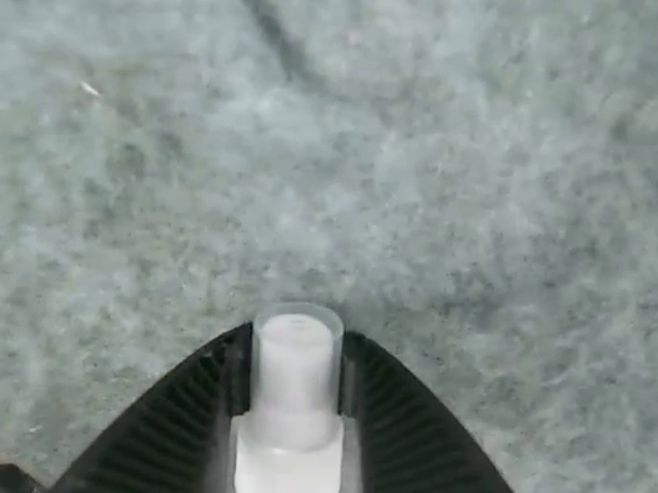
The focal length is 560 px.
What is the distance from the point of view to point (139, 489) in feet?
0.284

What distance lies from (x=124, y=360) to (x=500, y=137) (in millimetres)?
92

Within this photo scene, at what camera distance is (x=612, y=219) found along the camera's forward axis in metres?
0.109

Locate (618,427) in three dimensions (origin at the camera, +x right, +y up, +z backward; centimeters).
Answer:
(6.7, -4.2, -13.1)

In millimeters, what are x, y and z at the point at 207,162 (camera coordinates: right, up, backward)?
(-23, 16, -108)

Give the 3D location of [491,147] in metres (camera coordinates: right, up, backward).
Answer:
(0.030, 0.018, -0.104)

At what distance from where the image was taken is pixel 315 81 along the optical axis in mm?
101

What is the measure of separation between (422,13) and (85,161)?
6.8cm

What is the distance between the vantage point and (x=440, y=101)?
0.332 feet

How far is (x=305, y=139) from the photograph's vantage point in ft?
0.346

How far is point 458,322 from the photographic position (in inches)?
4.64

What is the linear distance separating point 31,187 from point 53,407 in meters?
0.054

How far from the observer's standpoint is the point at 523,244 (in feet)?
0.368

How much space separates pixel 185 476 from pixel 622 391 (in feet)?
0.315

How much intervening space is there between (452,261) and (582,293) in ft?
0.095

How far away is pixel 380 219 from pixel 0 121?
0.244 ft

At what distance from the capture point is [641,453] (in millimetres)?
134

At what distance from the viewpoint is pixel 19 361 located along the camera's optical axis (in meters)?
0.128
